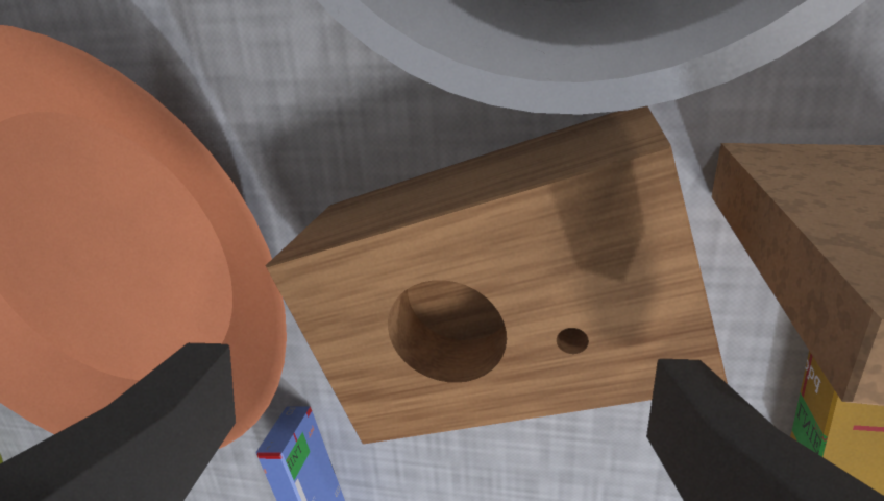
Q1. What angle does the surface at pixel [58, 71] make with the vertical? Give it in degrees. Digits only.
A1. 61

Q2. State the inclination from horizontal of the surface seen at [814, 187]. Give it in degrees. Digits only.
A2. 90

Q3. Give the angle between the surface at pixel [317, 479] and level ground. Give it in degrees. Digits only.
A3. 90

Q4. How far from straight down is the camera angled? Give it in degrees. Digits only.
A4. 28

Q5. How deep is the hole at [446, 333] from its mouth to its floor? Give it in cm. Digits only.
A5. 1.8

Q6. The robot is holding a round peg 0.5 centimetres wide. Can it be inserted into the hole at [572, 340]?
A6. Yes.

